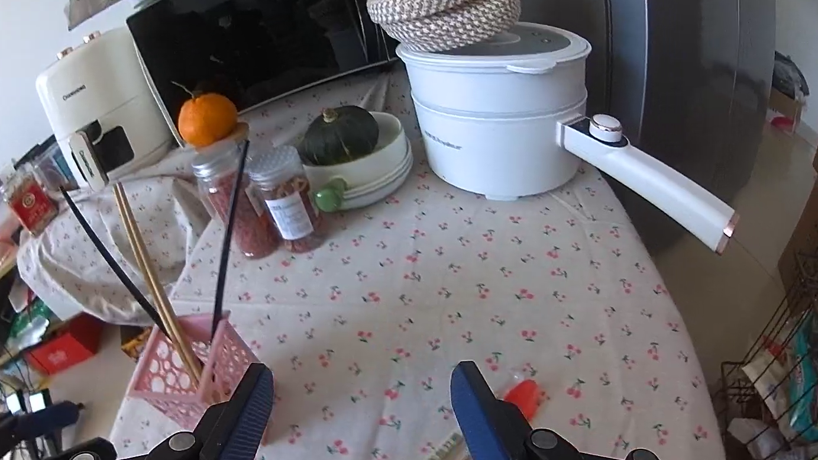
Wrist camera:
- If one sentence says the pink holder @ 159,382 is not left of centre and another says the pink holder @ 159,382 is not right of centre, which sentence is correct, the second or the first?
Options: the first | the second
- the second
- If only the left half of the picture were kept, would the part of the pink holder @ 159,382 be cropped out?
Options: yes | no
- no
